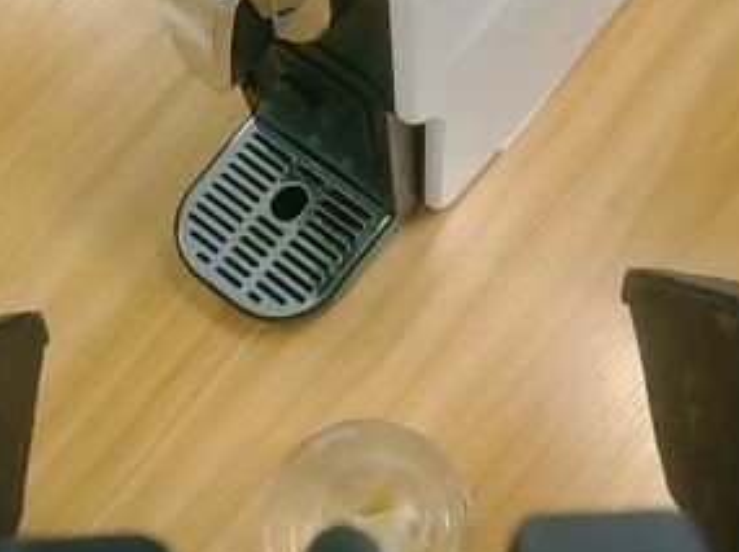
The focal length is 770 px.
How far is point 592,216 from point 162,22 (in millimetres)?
240

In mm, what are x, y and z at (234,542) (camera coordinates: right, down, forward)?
(-60, 119, 331)

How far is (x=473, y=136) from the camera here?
322 millimetres

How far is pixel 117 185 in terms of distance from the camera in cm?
38.8

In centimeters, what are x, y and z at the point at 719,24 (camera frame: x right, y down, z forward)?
(16.8, -11.9, 39.4)

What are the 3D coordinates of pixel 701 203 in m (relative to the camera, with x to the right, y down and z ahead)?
(0.152, -0.032, 0.367)

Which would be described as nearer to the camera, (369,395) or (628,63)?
(369,395)

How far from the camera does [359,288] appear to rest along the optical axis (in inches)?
14.33

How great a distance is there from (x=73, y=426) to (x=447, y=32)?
0.244 m

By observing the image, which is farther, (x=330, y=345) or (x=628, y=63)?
(x=628, y=63)

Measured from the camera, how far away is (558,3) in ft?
1.006

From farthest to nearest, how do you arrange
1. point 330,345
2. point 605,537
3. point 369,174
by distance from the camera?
point 330,345
point 369,174
point 605,537

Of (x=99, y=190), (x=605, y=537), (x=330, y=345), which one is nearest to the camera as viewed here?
(x=605, y=537)

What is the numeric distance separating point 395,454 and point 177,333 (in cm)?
11.8

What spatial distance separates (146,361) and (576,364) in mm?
199

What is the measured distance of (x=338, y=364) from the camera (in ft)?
1.159

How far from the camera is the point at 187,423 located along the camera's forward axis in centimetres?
34.9

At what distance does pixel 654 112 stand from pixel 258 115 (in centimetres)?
18.7

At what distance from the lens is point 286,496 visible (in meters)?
0.335

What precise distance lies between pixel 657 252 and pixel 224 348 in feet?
0.671

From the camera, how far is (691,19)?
0.396 m

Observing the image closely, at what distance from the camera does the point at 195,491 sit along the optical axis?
33.9 cm
